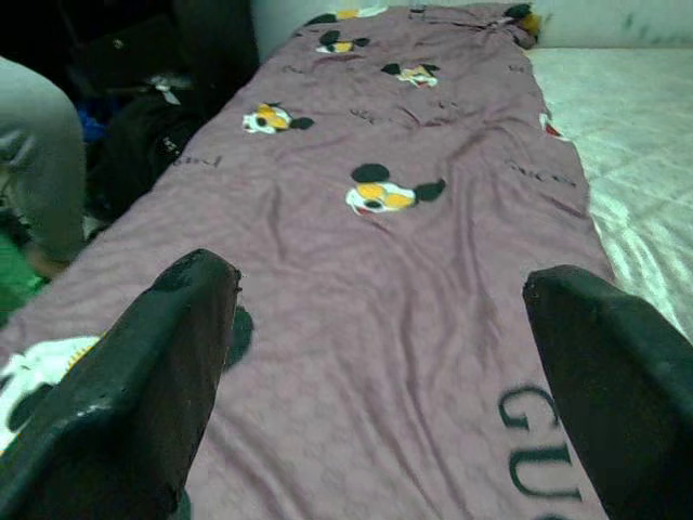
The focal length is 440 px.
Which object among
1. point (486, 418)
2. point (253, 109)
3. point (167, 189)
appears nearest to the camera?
point (486, 418)

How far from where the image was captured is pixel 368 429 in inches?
12.88

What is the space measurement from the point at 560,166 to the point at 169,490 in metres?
0.675

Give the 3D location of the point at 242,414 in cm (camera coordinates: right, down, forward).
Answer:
(-8.0, 12.2, 34.3)

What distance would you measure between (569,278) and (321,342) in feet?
1.066

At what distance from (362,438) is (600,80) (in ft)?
3.116

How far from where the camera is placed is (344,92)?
34.55 inches

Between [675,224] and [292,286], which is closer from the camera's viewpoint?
[292,286]

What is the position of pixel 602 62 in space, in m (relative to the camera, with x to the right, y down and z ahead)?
(0.599, -0.451, 1.028)

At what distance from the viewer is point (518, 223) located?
0.517 m

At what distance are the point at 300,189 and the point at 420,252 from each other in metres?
0.218

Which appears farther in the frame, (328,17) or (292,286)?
(328,17)

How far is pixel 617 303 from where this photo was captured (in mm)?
73

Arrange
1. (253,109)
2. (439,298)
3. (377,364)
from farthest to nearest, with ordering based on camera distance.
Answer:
(253,109) → (439,298) → (377,364)

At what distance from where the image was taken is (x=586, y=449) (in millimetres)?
80

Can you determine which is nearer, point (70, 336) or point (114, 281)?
point (70, 336)

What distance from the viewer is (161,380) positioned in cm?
6.3

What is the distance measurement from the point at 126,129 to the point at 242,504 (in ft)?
2.953

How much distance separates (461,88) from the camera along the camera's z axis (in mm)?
873

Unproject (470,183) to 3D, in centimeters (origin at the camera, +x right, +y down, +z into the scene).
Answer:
(16.8, -9.7, 59.5)

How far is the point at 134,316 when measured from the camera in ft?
0.224

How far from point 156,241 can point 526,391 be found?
0.449 meters

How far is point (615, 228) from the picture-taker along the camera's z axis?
0.539 meters
